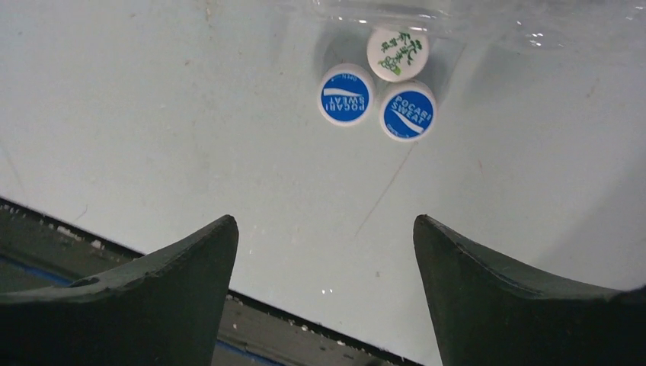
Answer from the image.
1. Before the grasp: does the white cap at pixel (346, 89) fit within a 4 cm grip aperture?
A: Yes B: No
A
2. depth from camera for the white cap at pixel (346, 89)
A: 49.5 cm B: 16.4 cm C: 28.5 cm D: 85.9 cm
B
